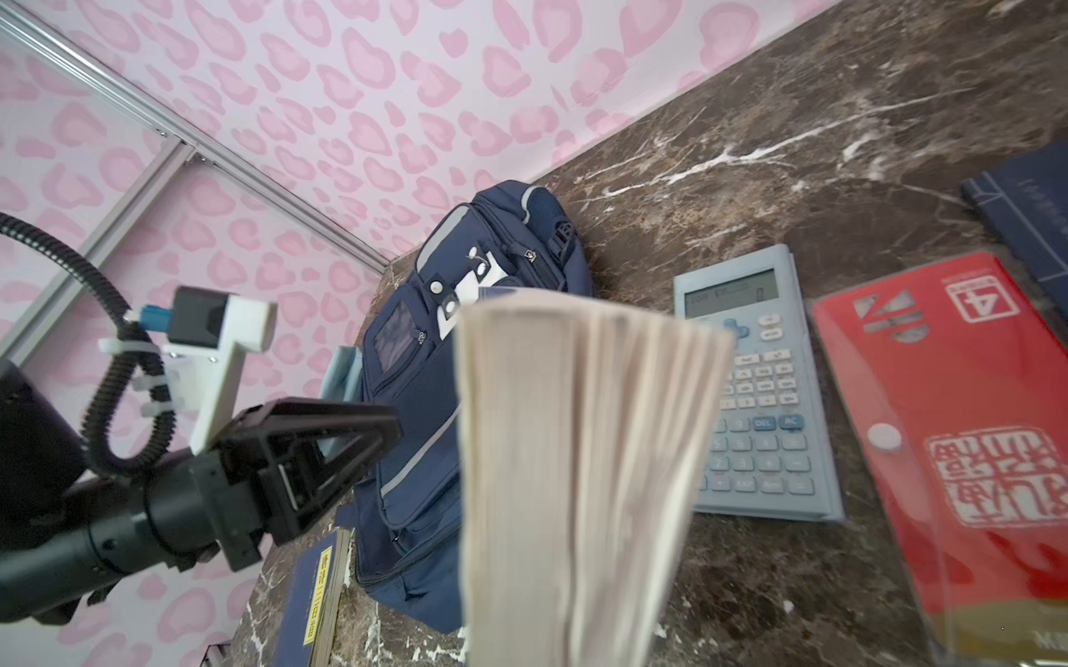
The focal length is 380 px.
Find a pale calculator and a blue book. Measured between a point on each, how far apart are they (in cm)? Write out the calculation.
Pale calculator: at (769, 476), depth: about 20.3 cm
Blue book: at (306, 633), depth: about 7.8 cm
Gap in the image plane: about 17.7 cm
Depth gap = 20.3 - 7.8 = 12.5 cm
Straight-line distance = sqrt(gap in the image plane^2 + depth gap^2) = sqrt(17.7^2 + 12.5^2) = 21.7 cm
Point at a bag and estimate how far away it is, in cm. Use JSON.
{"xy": [506, 239], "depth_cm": 44.3}
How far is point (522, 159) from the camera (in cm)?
59.1
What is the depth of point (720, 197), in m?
0.325
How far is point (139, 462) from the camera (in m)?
0.207
